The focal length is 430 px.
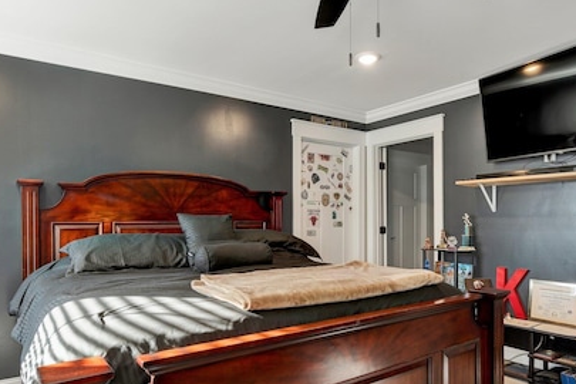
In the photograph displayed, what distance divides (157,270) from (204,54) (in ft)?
5.45

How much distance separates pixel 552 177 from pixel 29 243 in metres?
3.72

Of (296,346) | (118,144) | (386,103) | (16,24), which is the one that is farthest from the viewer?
(386,103)

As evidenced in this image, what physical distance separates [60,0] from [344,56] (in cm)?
188

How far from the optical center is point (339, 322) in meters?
1.53

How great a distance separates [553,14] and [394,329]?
86.4 inches

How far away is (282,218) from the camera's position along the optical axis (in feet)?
13.6

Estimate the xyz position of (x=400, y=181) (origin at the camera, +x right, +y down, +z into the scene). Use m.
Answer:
(1.51, -0.13, 5.66)

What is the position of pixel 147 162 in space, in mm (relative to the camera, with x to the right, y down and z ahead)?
(-1132, -228, 3492)

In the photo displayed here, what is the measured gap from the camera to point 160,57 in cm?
336

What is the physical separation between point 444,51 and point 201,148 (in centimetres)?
210

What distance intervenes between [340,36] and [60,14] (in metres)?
1.75

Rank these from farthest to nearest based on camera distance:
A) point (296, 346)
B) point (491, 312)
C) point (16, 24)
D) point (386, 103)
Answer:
point (386, 103) → point (16, 24) → point (491, 312) → point (296, 346)

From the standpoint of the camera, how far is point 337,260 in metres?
4.65

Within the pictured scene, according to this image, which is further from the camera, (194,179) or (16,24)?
(194,179)

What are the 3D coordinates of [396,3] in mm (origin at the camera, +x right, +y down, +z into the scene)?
(621, -1070, 2483)

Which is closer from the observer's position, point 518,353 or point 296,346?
point 296,346

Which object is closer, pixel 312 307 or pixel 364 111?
pixel 312 307

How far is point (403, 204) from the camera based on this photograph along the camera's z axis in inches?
221

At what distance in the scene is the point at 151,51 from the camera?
3.26 meters

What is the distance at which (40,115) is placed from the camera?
3.10 meters

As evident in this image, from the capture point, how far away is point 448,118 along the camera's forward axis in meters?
4.04

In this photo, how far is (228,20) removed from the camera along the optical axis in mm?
2746
